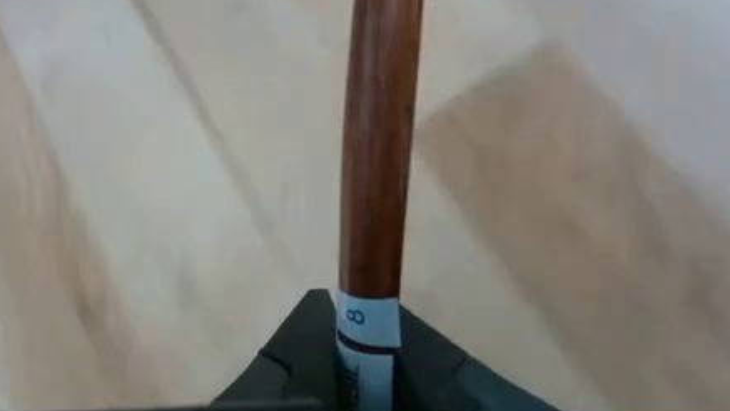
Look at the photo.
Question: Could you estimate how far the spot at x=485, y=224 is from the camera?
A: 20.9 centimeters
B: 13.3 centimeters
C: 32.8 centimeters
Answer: B

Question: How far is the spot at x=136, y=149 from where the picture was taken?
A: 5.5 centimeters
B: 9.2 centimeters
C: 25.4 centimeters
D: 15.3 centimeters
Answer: D

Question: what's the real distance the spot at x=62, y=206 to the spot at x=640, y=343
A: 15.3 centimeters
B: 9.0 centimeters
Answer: A

